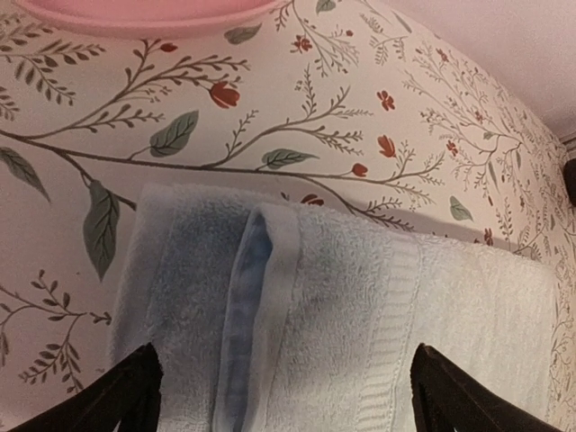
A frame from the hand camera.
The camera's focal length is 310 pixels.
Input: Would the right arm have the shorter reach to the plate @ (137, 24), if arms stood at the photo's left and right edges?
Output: no
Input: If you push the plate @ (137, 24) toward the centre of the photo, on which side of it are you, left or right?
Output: left
